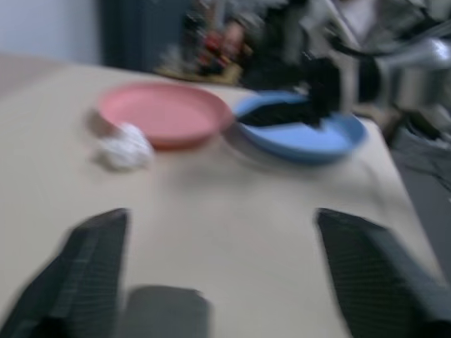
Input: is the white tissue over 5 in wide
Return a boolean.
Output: false
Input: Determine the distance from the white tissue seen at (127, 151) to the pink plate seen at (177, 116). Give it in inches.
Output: 6 in
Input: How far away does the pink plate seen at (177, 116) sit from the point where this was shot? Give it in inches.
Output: 20 in
